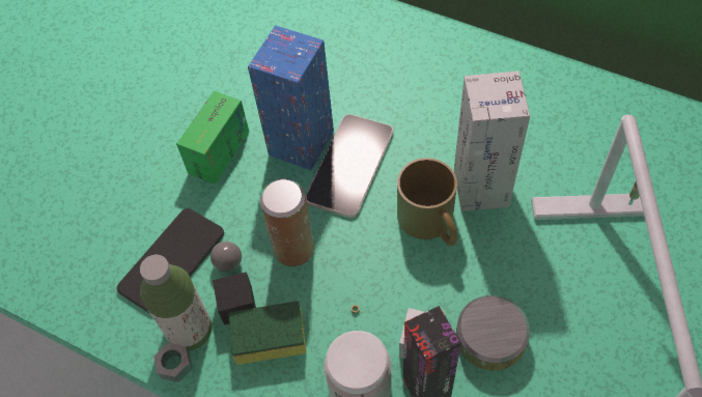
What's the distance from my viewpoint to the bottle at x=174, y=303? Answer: around 88.5 cm
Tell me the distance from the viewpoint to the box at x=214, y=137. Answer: around 106.7 cm
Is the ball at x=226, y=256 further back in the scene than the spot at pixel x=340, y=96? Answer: no
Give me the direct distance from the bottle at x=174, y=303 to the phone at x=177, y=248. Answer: around 18.0 cm
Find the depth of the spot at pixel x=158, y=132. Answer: around 116.6 cm
